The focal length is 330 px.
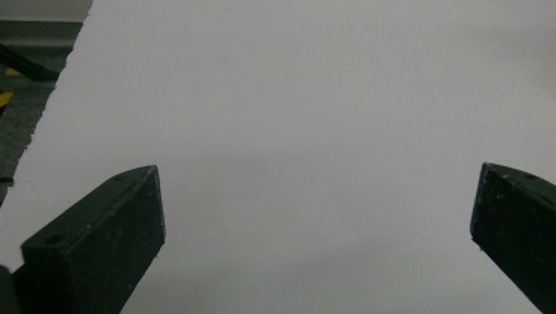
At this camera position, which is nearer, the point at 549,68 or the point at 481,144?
the point at 481,144

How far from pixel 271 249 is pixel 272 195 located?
0.096ft

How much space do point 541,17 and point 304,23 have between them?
0.329m

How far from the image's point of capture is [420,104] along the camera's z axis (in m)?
0.230

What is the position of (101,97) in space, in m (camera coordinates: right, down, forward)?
(-0.105, -0.036, 0.195)

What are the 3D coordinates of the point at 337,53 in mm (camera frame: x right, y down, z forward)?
(49, -85, 269)

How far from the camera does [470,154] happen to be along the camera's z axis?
0.199 m

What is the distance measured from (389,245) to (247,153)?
85 millimetres

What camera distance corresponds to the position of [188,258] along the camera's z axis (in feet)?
0.444

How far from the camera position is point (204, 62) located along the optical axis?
0.234m

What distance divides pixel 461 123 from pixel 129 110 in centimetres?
21.4

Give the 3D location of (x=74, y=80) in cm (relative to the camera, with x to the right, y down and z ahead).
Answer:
(-12.6, -4.7, 20.2)

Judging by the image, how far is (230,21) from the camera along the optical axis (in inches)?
11.18

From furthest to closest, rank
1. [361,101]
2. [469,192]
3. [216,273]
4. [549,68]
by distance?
[549,68] > [361,101] > [469,192] > [216,273]

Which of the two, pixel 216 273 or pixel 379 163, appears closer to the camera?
pixel 216 273

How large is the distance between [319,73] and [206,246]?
0.516ft

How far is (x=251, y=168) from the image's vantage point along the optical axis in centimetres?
17.2

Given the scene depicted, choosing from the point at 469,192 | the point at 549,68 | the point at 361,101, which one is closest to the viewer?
the point at 469,192

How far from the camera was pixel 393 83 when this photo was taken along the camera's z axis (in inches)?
9.69

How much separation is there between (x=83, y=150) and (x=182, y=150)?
0.048 meters

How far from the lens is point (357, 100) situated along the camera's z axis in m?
0.225

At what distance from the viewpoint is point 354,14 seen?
1.094 feet

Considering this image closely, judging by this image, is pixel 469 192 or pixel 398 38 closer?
pixel 469 192
